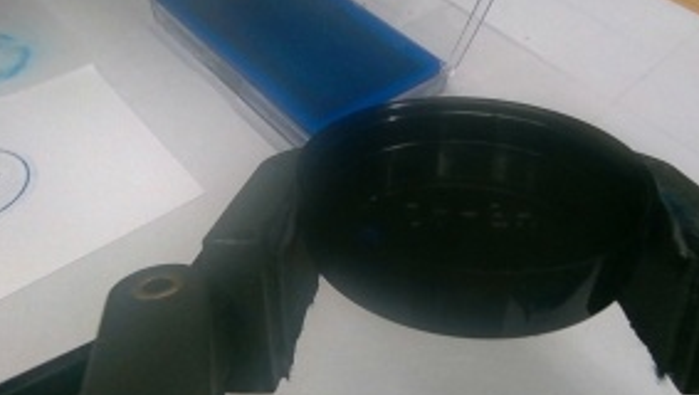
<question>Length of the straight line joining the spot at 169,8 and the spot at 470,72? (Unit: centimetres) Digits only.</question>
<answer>15.9</answer>
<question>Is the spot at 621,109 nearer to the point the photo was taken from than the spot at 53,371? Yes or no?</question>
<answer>No.</answer>
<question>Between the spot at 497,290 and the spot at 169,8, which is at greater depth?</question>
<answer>spot at 169,8</answer>
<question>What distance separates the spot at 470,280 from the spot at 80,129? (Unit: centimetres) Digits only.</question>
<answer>21.7</answer>
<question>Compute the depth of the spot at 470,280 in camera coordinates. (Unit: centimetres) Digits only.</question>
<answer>7.2</answer>
